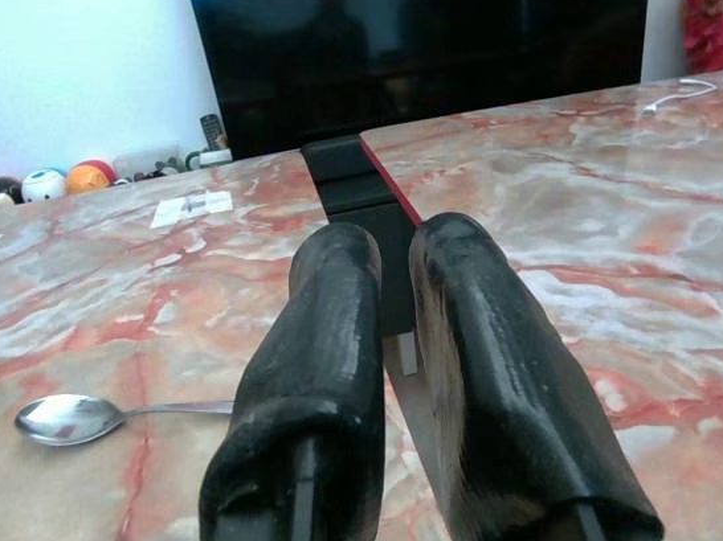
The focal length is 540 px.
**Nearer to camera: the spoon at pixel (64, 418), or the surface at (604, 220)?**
The spoon at pixel (64, 418) is in front.

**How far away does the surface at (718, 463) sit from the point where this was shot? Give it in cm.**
Looks like 22.8 centimetres.

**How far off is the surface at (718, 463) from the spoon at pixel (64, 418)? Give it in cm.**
33.4 centimetres

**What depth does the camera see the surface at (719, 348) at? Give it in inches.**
About 11.5 inches from the camera.

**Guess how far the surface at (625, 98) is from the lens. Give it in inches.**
Close to 33.6 inches.

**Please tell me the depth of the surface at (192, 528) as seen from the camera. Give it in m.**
Its depth is about 0.250 metres.

